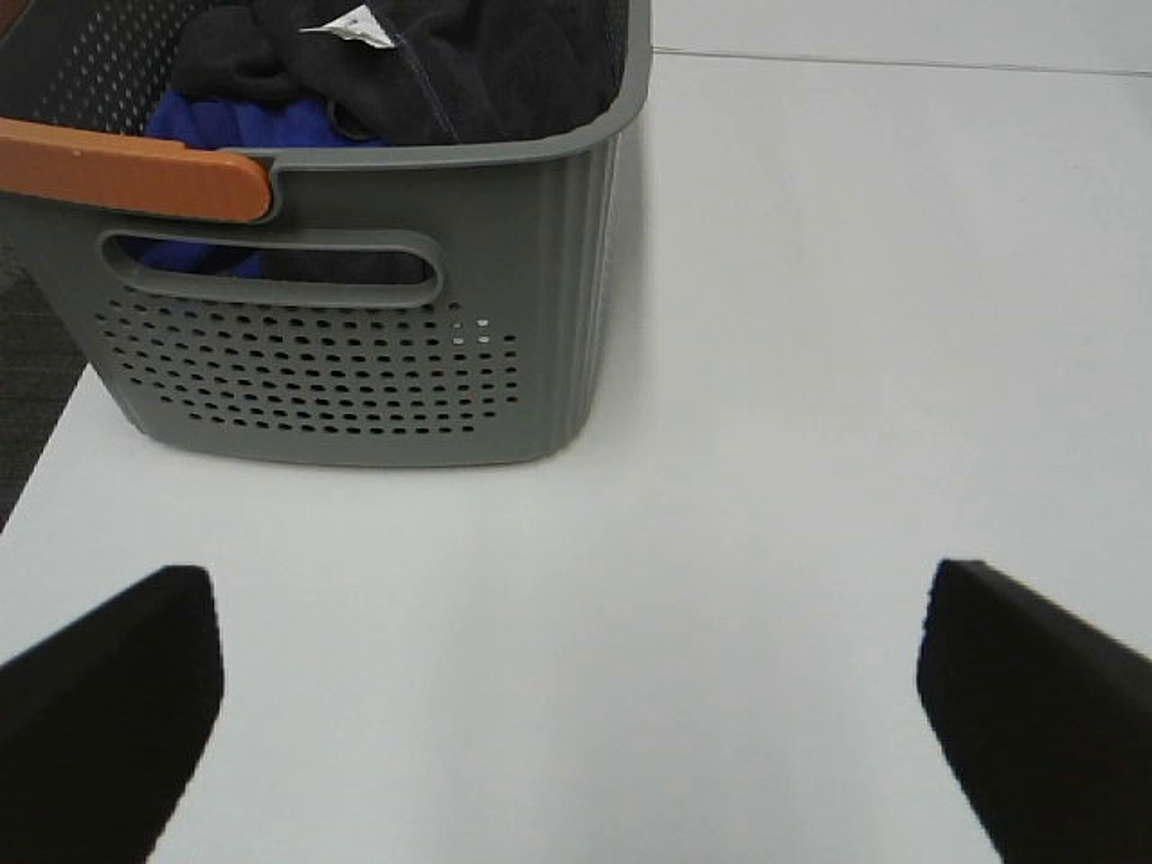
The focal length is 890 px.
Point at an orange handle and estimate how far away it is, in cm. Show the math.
Pixel: (128, 177)
Opposite edges: (129, 212), (139, 137)
Size in the image = √((139 − 129)² + (212 − 137)²) = 76 px
Real size ≈ 2.5 cm
Depth = focal length × real size ÷ size in the image = 890 × 2.5 ÷ 76 = 29.3 cm
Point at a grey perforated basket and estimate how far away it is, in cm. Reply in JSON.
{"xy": [387, 360], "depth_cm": 36.1}
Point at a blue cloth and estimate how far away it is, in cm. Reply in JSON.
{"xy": [243, 130], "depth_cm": 43.7}
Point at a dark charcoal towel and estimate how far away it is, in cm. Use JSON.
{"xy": [472, 63], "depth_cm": 47.4}
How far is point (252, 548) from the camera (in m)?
0.400
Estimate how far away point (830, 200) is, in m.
0.573
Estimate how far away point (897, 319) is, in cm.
50.4
